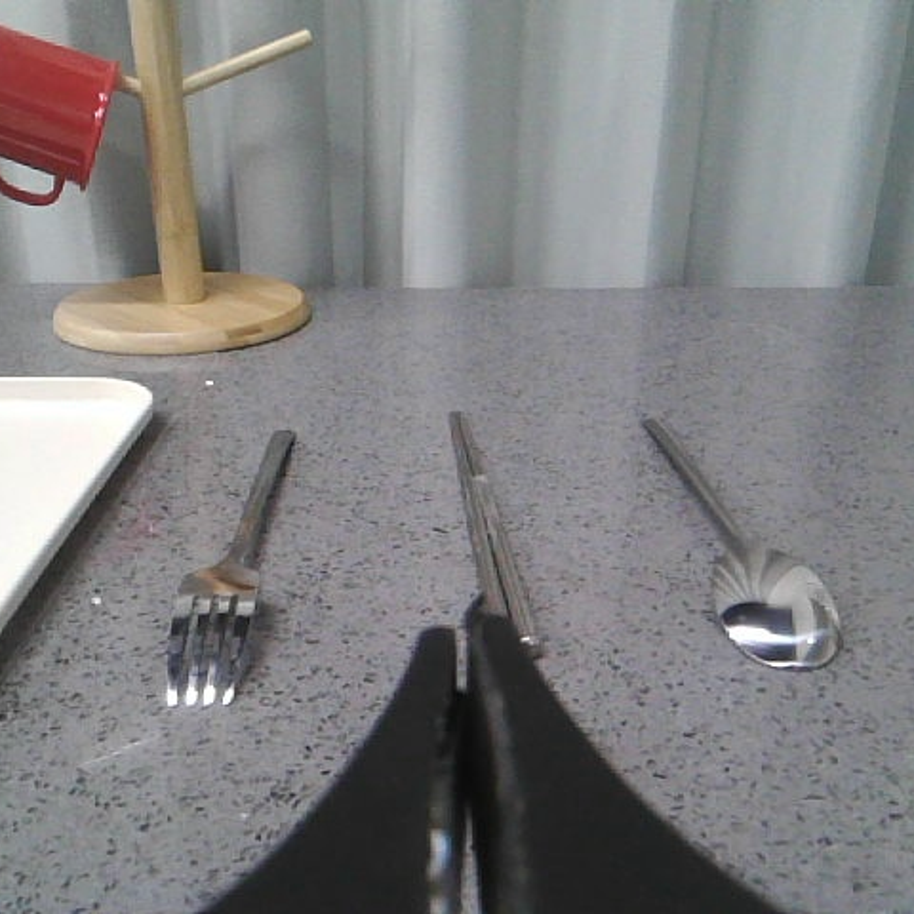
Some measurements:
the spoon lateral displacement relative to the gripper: 0.10 m right
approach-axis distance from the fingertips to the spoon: 0.16 m
